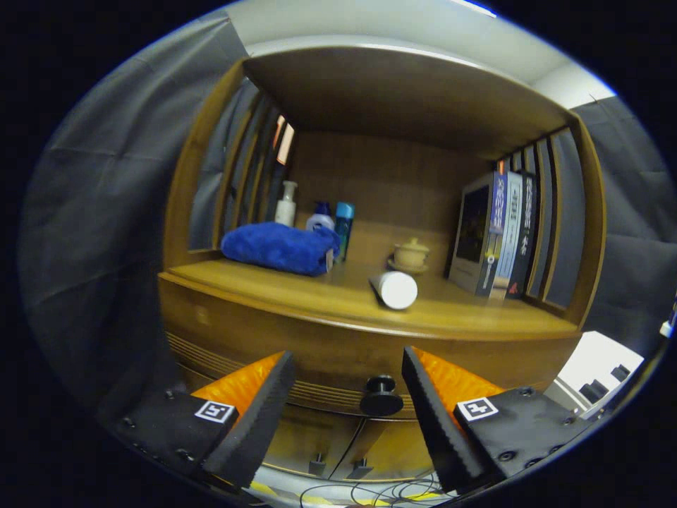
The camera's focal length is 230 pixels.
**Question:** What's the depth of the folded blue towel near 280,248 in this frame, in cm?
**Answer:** 32

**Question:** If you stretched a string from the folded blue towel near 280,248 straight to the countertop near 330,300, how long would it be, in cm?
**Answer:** 13

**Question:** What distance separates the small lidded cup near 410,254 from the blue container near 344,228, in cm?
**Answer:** 15

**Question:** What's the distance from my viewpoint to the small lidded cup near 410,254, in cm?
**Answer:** 46

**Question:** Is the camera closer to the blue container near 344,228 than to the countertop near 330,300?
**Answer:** no

